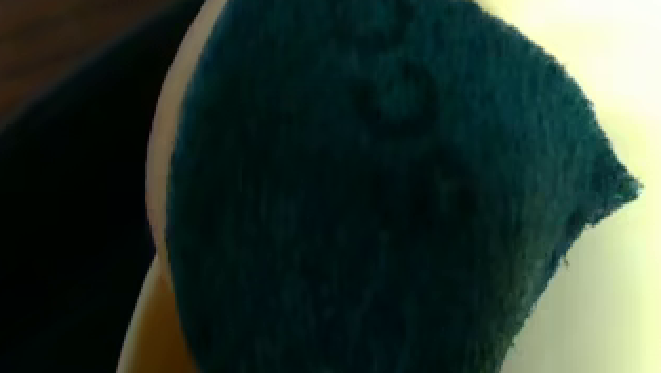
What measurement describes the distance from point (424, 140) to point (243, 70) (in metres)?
0.020

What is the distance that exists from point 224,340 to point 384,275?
0.69 inches

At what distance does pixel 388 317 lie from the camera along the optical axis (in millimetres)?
67

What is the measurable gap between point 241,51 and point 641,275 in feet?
0.239

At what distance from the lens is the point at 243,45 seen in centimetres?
7.3

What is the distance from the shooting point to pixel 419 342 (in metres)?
0.066

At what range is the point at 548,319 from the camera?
102 millimetres

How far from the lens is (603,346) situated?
103 millimetres

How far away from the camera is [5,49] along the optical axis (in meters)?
0.111

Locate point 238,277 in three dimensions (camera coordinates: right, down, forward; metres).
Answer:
(-0.009, 0.009, 0.070)

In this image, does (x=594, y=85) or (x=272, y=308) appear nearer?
(x=272, y=308)

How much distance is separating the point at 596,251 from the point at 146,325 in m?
0.068

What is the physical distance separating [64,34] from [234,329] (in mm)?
65

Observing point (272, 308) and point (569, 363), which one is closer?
point (272, 308)

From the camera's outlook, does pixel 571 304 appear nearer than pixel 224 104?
No

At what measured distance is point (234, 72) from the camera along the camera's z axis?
0.072 metres

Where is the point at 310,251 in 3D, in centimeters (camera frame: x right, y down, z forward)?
(-0.2, 0.7, 6.9)

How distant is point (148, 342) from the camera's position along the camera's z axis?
0.089 meters

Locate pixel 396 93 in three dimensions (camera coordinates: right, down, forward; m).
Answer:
(0.007, -0.009, 0.070)

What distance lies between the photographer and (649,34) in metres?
0.109
